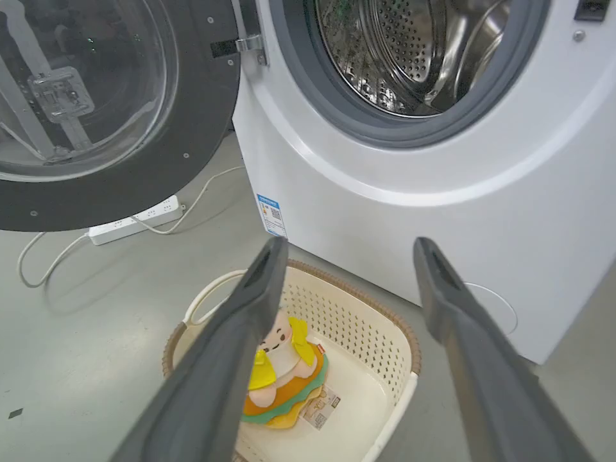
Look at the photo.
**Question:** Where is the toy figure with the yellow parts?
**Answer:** The toy figure is in the cream basket on the floor.

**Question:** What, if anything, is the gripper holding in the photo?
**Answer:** Nothing

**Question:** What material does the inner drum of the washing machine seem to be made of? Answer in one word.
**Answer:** Metal

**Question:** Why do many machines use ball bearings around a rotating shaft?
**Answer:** Ball bearings reduce friction so the shaft can turn smoothly while being supported.

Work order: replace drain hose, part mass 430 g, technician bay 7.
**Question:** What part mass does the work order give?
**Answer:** 430 g

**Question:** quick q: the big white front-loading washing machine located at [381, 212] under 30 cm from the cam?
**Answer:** No.

